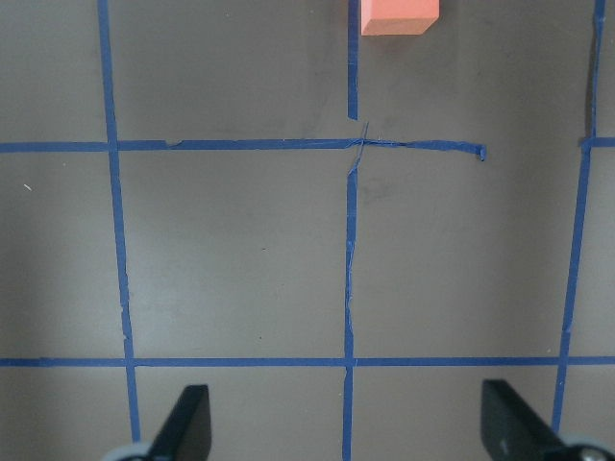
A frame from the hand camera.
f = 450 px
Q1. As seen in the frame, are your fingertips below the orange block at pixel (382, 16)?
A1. Yes.

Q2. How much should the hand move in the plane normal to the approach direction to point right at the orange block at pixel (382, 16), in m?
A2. To center the orange block at pixel (382, 16) on the tool axis, the gripper moves 0.047 m to the right and 0.215 m up.

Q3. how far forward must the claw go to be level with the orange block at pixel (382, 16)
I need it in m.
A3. Ignoring sideways offset, the orange block at pixel (382, 16) is ahead of the fingertips along the tool axis by 0.237 m.

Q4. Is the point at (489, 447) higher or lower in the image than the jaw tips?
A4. In the image, the point at (489, 447) appears lower than the jaw tips.

